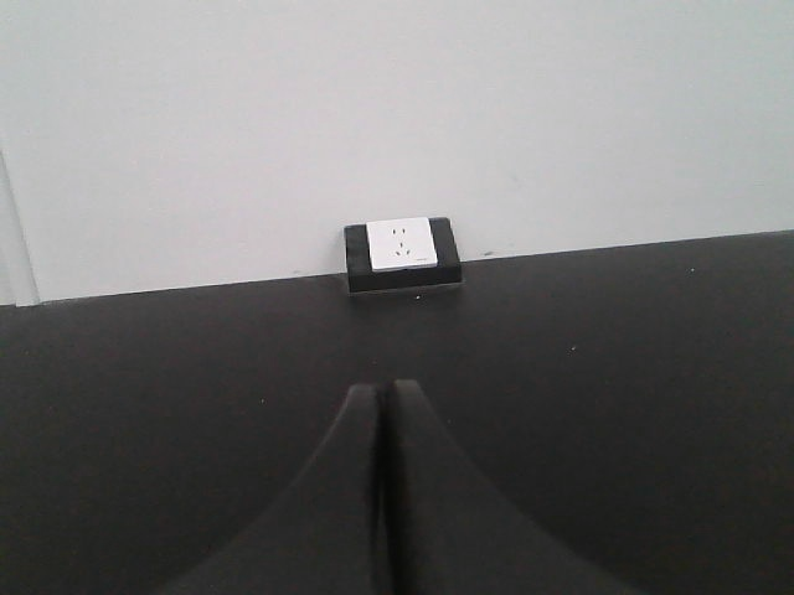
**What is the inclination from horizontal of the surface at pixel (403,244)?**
Around 30°

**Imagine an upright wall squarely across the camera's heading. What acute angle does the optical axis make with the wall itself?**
Around 69°

